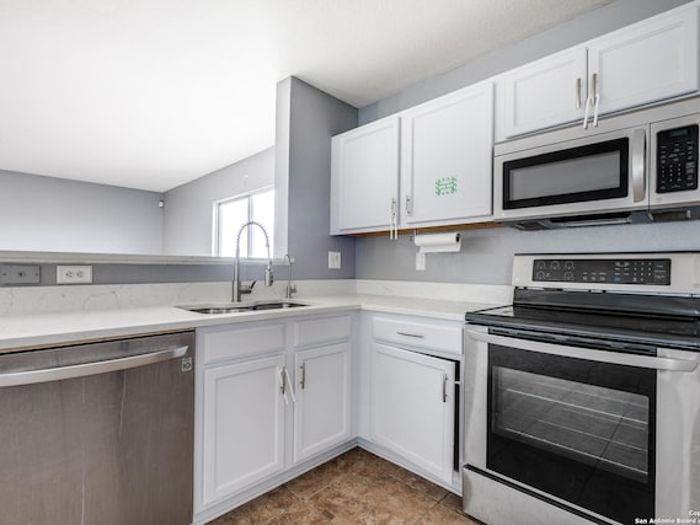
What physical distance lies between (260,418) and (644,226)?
1949 mm

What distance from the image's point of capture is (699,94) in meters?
1.32

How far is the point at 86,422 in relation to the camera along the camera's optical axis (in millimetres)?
1187

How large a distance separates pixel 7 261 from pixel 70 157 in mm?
4143

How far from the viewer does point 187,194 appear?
6061 millimetres

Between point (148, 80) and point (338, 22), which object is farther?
point (148, 80)

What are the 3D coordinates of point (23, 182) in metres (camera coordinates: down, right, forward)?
(-1.19, -4.87, 5.34)

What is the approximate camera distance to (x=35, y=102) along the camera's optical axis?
119 inches

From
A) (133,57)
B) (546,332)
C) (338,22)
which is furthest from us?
(133,57)

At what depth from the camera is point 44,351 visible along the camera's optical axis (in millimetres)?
1103

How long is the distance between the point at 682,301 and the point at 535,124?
96cm

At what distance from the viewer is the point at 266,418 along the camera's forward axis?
1662mm

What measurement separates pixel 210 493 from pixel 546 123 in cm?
218

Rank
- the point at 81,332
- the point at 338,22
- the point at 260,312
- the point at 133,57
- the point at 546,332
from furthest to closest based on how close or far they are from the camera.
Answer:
the point at 133,57, the point at 338,22, the point at 260,312, the point at 546,332, the point at 81,332

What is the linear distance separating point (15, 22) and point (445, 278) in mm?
2867

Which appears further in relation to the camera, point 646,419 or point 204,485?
point 204,485

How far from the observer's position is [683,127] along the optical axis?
131 centimetres

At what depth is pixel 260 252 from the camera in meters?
4.65

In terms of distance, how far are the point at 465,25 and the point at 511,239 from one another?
3.89ft

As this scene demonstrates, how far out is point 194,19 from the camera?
193 centimetres

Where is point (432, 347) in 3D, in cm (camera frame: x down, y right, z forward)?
(41, 40, 176)

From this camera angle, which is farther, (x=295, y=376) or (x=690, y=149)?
(x=295, y=376)

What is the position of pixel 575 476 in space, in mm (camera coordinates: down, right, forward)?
(771, 810, 1308)
